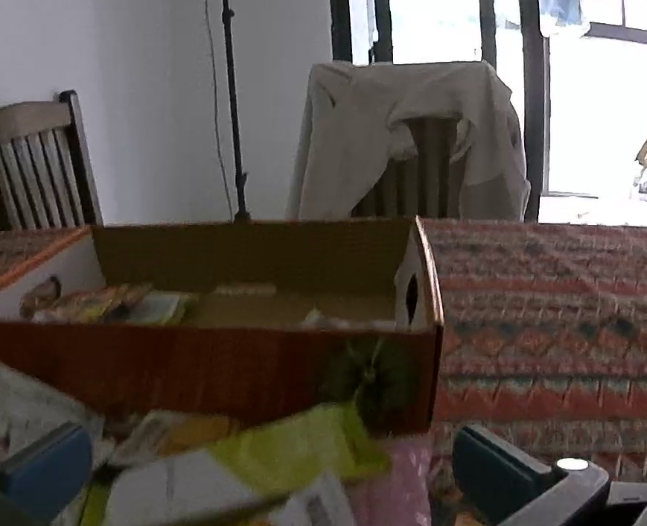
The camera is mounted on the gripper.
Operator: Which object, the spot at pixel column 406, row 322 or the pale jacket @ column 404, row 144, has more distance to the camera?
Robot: It would be the pale jacket @ column 404, row 144.
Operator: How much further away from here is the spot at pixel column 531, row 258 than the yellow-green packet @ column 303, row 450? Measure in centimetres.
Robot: About 35.3 cm further away.
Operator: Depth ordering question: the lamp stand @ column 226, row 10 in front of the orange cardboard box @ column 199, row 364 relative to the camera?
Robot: No.
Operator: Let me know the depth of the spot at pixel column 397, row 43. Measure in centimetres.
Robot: The camera is 200.9 cm from the spot at pixel column 397, row 43.
